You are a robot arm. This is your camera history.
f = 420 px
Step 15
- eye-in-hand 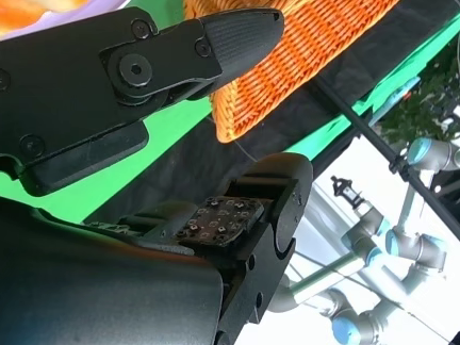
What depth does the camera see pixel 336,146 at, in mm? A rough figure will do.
1300 millimeters.

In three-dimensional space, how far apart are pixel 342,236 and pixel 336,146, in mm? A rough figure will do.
452 millimeters.

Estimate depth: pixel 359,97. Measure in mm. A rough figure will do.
965 millimeters.

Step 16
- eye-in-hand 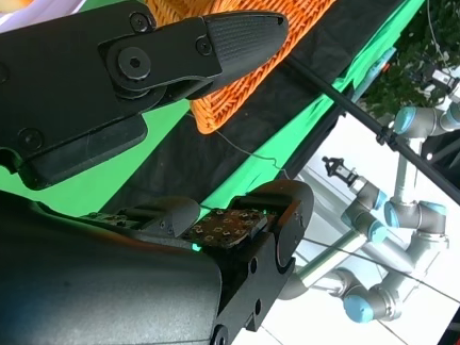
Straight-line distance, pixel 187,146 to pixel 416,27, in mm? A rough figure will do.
3941 millimeters.

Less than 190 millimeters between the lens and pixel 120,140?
Yes.

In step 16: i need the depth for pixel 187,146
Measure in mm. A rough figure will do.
937 millimeters.

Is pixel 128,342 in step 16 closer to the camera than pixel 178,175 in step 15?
Yes.

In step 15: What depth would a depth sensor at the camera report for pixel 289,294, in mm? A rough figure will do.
1493 millimeters.

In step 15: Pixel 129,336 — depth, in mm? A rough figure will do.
64 millimeters.

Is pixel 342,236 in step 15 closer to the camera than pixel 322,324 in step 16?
Yes.

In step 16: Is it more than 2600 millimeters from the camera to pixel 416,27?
Yes.

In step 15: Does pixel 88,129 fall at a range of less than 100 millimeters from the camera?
Yes.

